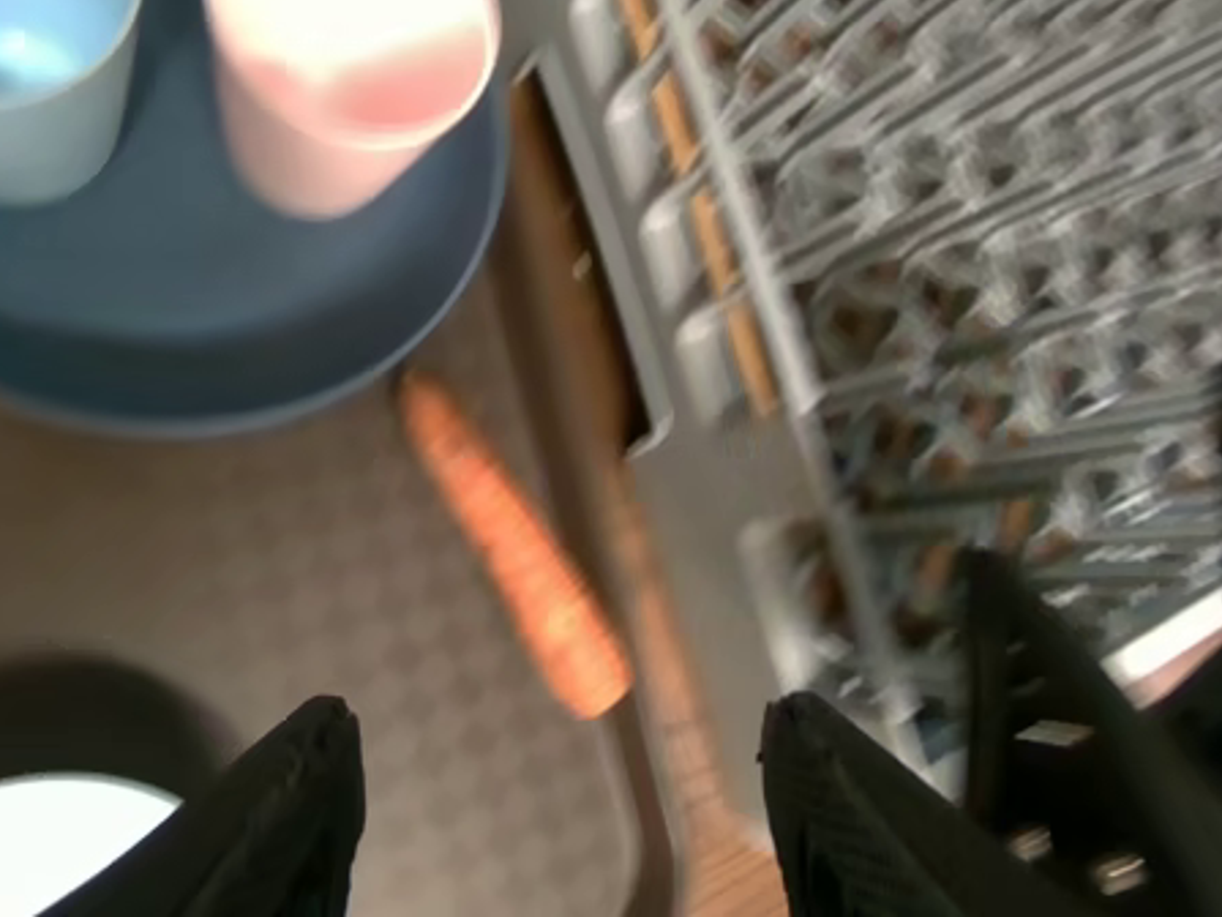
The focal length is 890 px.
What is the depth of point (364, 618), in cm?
29.6
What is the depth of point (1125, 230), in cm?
46.0
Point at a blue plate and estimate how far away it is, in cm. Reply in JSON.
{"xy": [156, 312], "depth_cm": 28.1}
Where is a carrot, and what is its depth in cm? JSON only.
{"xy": [557, 618], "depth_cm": 29.8}
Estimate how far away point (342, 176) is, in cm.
26.2
